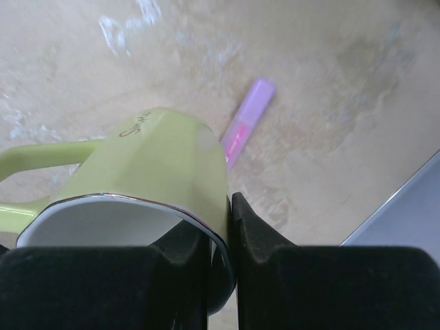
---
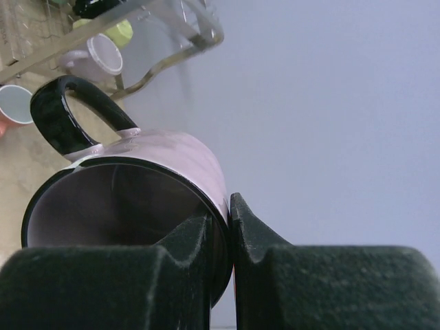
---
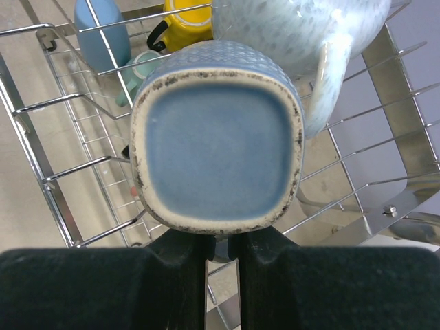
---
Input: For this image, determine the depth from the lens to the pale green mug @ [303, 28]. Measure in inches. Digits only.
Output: 4.8
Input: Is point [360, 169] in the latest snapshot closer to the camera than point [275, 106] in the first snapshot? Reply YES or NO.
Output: NO
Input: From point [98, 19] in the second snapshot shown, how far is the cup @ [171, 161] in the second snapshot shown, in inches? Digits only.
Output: 16.3
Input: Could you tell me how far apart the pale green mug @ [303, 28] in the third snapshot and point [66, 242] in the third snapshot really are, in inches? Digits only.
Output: 5.8
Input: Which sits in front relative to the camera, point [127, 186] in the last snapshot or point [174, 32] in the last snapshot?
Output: point [174, 32] in the last snapshot
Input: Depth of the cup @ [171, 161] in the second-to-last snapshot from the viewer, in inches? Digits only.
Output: 4.4
